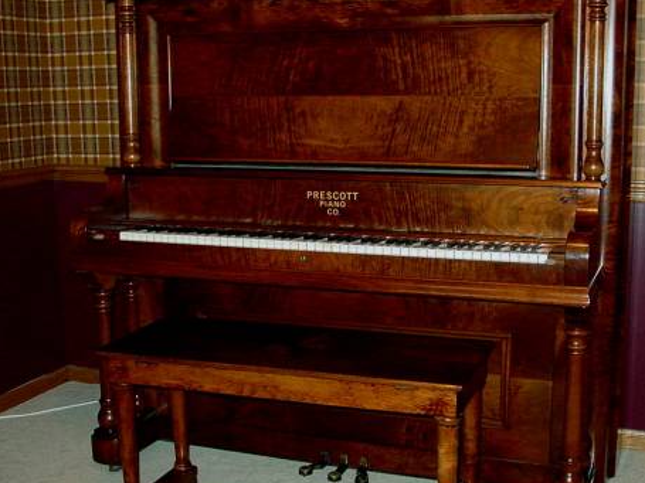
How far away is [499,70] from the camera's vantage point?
2.79m

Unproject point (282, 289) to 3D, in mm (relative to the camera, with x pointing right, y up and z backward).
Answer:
(-128, -156, -3109)

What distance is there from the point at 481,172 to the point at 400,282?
0.47m

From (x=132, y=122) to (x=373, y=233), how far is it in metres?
0.97

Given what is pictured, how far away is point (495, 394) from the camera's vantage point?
2.93m

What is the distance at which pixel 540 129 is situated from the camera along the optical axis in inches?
108

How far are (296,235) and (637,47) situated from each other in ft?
4.29

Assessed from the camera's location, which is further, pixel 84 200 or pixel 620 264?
pixel 84 200

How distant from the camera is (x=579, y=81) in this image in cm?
268

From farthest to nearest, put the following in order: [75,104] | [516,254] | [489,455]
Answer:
[75,104] > [489,455] > [516,254]

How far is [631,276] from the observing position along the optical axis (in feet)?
10.6

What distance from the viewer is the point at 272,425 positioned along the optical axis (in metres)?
3.20

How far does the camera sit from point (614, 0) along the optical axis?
2.67m

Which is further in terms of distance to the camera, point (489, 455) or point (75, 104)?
point (75, 104)

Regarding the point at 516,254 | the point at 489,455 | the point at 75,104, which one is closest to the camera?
the point at 516,254

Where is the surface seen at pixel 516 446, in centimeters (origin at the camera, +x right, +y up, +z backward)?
(60, -64, -294)

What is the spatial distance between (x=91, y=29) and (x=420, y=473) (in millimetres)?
2188

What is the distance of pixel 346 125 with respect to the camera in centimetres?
298

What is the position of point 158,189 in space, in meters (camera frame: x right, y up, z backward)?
(-0.53, 0.17, -3.11)

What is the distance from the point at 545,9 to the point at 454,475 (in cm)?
131

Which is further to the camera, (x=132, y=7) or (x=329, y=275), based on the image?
(x=132, y=7)

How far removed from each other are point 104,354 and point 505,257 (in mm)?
1106

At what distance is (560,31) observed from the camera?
8.80 feet
